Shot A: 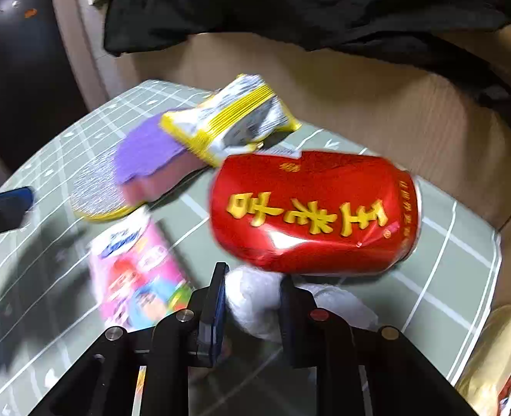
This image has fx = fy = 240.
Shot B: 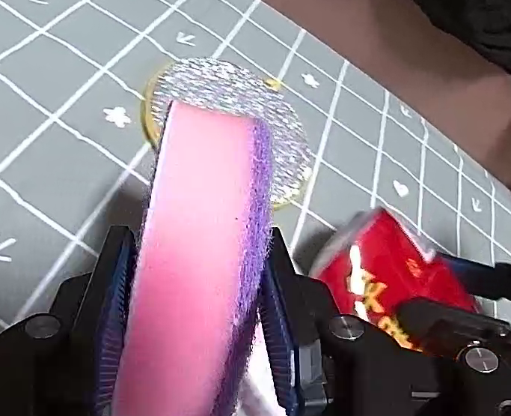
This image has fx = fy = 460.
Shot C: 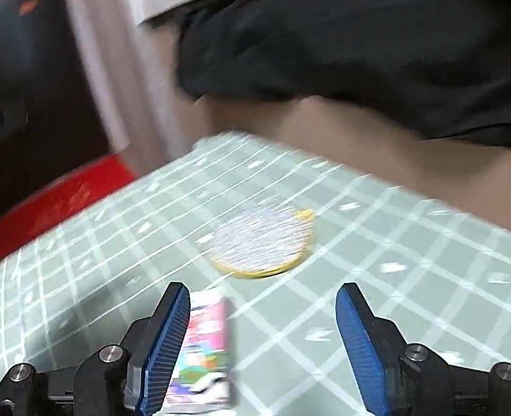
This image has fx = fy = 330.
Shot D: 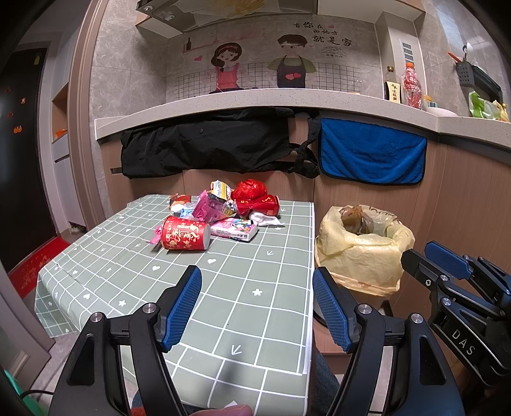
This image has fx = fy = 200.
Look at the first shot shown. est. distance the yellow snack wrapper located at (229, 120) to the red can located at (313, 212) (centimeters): 9.9
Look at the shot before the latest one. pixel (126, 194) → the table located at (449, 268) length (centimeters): 48.6
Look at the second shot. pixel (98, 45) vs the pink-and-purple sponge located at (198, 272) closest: pink-and-purple sponge located at (198, 272)
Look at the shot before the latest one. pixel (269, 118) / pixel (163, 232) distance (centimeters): 27.0
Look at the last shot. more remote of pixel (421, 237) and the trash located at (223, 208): pixel (421, 237)
